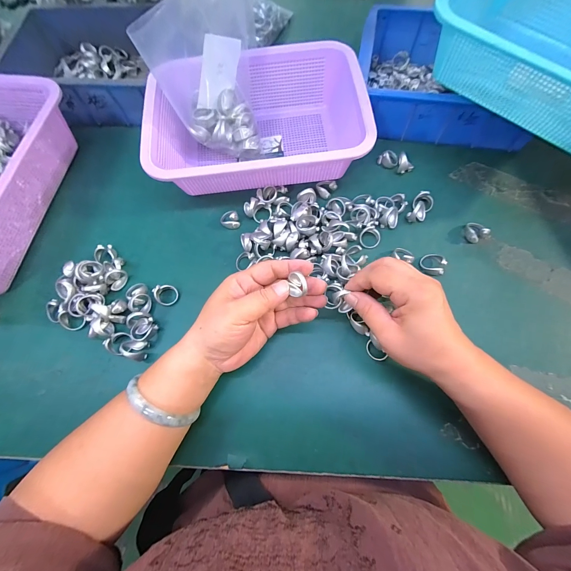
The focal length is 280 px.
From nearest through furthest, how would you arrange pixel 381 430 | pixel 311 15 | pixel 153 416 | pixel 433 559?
pixel 433 559, pixel 153 416, pixel 381 430, pixel 311 15

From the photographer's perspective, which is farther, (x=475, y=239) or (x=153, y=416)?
(x=475, y=239)

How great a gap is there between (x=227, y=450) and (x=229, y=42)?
444 millimetres

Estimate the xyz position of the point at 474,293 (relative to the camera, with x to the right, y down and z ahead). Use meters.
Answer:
(0.216, 0.009, 0.314)

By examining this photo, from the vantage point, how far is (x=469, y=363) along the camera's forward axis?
0.703 feet

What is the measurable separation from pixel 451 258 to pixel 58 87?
0.54 meters

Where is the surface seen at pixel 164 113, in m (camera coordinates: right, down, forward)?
(-0.157, -0.223, 0.357)

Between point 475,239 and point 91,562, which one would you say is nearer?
point 91,562

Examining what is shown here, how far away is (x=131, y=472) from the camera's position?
219 mm

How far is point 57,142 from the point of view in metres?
0.37

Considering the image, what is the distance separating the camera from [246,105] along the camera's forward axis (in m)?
0.37

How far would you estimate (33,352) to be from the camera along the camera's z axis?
0.31m

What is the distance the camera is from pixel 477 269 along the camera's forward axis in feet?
1.05

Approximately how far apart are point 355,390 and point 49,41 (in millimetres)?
696

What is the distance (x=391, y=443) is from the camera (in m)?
0.27

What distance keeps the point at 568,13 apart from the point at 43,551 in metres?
0.70

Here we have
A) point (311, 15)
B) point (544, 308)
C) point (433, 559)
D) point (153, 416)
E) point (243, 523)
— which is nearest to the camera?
point (433, 559)

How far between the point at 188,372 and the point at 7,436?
0.726 feet

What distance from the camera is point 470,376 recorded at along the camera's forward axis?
21.2 cm

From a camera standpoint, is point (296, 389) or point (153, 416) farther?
point (296, 389)

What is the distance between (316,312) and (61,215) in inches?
15.00

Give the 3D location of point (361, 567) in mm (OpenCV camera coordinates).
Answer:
(45, 167, 163)

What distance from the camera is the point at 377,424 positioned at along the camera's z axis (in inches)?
10.72
